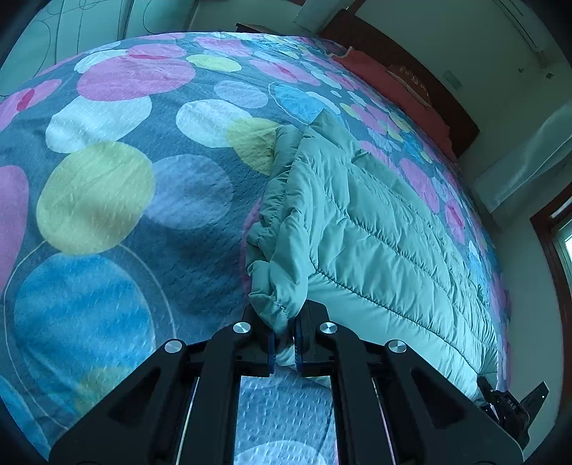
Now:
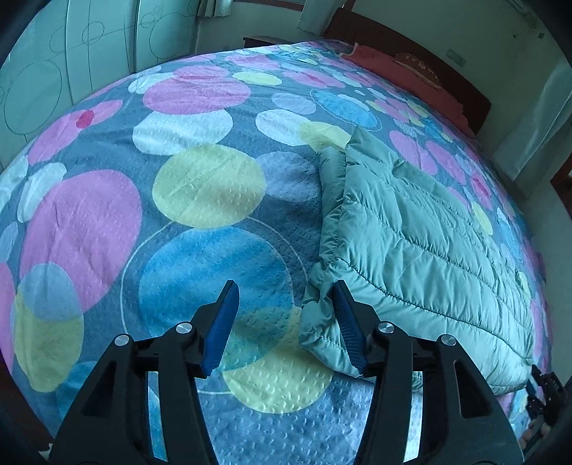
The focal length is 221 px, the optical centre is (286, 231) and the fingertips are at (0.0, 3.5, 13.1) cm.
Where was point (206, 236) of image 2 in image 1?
[70, 265]
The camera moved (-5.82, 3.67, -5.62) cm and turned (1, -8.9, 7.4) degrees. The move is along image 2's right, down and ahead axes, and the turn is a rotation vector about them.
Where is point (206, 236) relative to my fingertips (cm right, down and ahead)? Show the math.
In image 1: (70, 265)
Lens distortion: too large to triangulate
Depth by eye ≈ 16.5 cm
Right of the camera ≈ -6.3 cm
Down from the camera ≈ 0.4 cm
Offset = (right, down, depth) - fingertips = (-6.3, 0.4, 16.5) - (0.0, 3.5, 13.1) = (-6.3, -3.1, 3.4) cm
Would closing now pinch that exact spot? no
